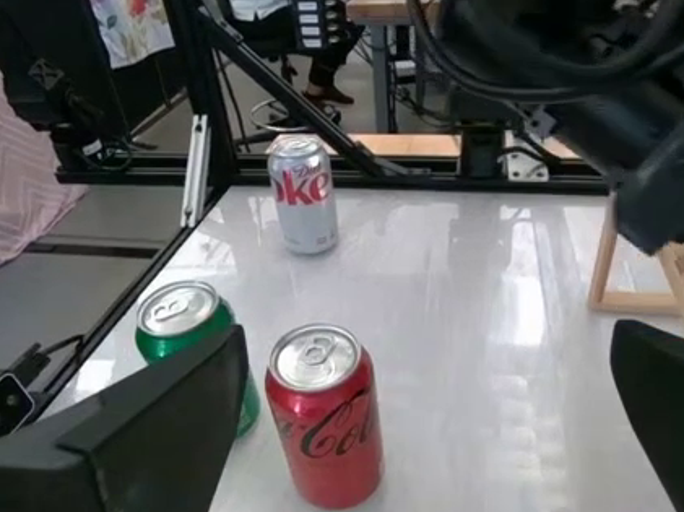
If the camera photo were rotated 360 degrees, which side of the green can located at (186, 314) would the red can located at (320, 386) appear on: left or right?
right
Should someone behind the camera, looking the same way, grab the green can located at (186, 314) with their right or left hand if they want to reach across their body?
right
